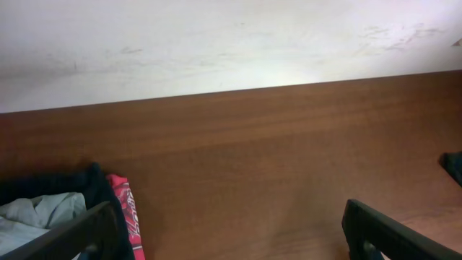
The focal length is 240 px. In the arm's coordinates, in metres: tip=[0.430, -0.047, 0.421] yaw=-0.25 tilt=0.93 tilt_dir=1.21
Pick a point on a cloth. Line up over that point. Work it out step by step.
Cloth: pixel (119, 181)
Spot straight below the gripper: (198, 240)
Error right in the image ~ -0.167 m
Error up in the image ~ 0.104 m
Image right, in the arm's axes = (cos(yaw), sin(yaw)) = (cos(-0.25), sin(-0.25)) = (0.969, -0.247)
Image up, in the arm's axes = (-sin(yaw), cos(yaw)) = (0.247, 0.969)
Move = error right * image right + error up * image up = -0.167 * (0.969, -0.247) + 0.104 * (0.247, 0.969) = (-0.136, 0.142) m
Target = tip + move = (0.430, -0.047) + (-0.136, 0.142) = (0.294, 0.095) m
Length of the move = sqrt((-0.136)**2 + 0.142**2) = 0.197 m
Lined up before moving (within 0.02 m)? 0.197 >= 0.02, so no
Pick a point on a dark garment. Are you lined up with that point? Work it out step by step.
Dark garment: pixel (87, 183)
Spot straight below the gripper: (198, 240)
Error right in the image ~ -0.217 m
Error up in the image ~ 0.093 m
Image right, in the arm's axes = (cos(yaw), sin(yaw)) = (cos(-0.25), sin(-0.25)) = (0.969, -0.247)
Image up, in the arm's axes = (-sin(yaw), cos(yaw)) = (0.247, 0.969)
Move = error right * image right + error up * image up = -0.217 * (0.969, -0.247) + 0.093 * (0.247, 0.969) = (-0.187, 0.144) m
Target = tip + move = (0.430, -0.047) + (-0.187, 0.144) = (0.243, 0.097) m
Length of the move = sqrt((-0.187)**2 + 0.144**2) = 0.236 m
Lined up (within 0.02 m)? 0.236 >= 0.02, so no
